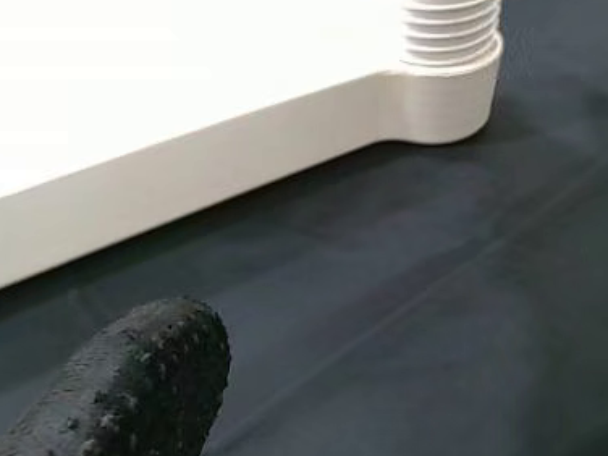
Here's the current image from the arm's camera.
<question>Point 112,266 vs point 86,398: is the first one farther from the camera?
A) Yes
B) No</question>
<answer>A</answer>
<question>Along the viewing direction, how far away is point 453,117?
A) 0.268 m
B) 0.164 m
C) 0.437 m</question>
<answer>A</answer>
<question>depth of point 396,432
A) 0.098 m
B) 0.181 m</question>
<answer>B</answer>
